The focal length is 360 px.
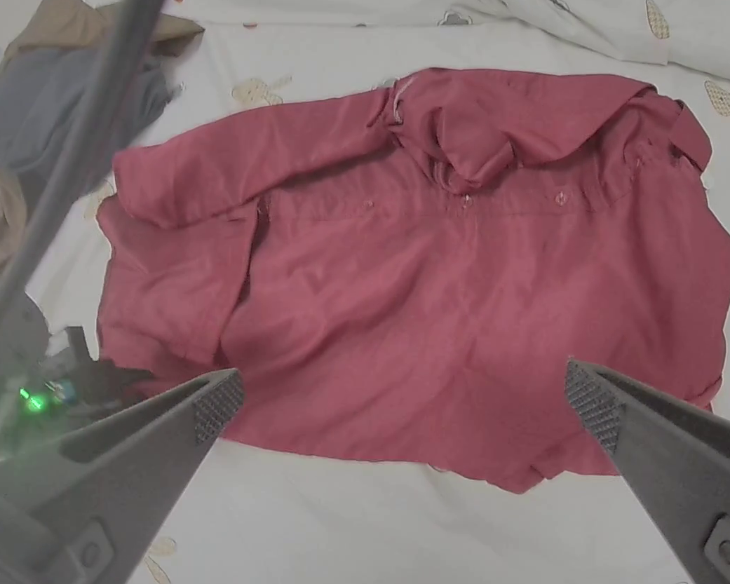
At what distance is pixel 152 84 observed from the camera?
1.404ft

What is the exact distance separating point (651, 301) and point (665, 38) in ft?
1.116

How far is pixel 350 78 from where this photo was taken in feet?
1.308

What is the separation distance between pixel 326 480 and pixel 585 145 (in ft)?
1.247

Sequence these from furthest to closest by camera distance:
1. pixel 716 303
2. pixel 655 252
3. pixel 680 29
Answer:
pixel 680 29, pixel 655 252, pixel 716 303

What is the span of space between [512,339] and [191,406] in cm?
24.1

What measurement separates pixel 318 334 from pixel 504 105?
0.271 meters

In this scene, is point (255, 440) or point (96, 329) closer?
point (255, 440)

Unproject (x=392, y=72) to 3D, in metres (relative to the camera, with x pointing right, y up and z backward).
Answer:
(0.030, 0.265, -0.388)

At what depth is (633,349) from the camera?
0.212 meters

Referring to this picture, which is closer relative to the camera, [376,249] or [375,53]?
[376,249]

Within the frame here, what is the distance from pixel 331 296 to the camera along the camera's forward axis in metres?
0.311

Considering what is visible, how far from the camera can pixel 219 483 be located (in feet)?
0.980

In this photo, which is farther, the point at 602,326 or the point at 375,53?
the point at 375,53

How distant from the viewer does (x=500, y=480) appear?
0.634 ft

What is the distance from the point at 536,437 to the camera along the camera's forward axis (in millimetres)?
200

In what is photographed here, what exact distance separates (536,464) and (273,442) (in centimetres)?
18.1

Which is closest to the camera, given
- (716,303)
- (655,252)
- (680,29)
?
(716,303)

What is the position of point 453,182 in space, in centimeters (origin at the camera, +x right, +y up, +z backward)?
(8.0, 9.7, -31.1)

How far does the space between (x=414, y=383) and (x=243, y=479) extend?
0.166 m

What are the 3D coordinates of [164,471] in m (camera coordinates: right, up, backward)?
(-0.041, -0.038, -0.070)

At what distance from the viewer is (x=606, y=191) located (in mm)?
284

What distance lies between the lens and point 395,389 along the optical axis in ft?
0.907
